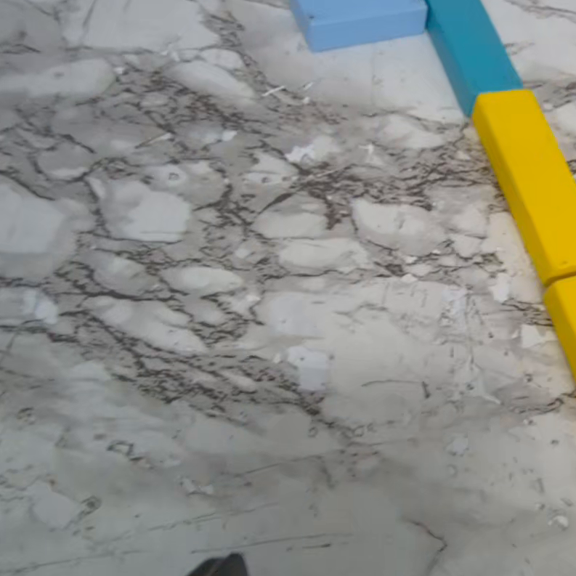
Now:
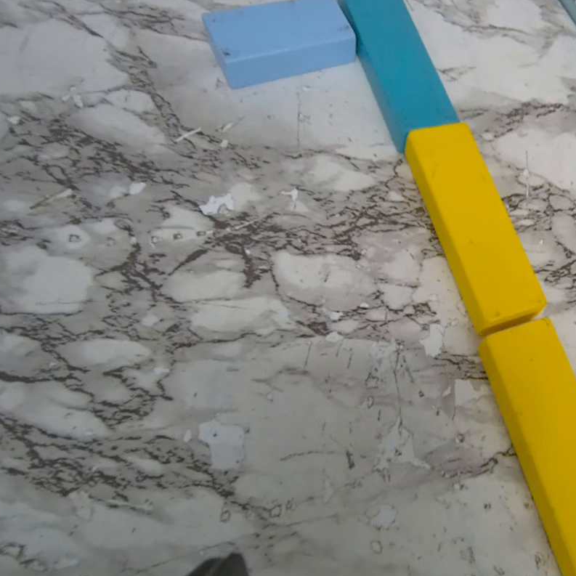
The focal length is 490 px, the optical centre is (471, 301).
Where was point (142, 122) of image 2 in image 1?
[232, 77]
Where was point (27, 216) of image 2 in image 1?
[132, 154]
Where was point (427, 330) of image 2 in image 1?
[495, 278]
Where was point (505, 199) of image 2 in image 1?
[567, 162]
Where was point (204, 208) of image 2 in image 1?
[289, 156]
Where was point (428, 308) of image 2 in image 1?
[496, 258]
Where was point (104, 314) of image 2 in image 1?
[201, 244]
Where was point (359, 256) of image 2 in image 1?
[430, 207]
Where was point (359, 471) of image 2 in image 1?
[435, 401]
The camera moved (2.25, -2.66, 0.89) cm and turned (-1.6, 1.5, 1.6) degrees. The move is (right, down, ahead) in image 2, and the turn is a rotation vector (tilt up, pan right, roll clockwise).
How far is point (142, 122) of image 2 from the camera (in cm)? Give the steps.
In image 1: (232, 77)
Lens distortion: small, but non-square pixels can throw off triangulation
Depth by eye ~ 20.4 cm
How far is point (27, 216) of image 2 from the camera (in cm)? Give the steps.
In image 1: (132, 154)
Lens distortion: small, but non-square pixels can throw off triangulation
Depth by eye ~ 17.9 cm
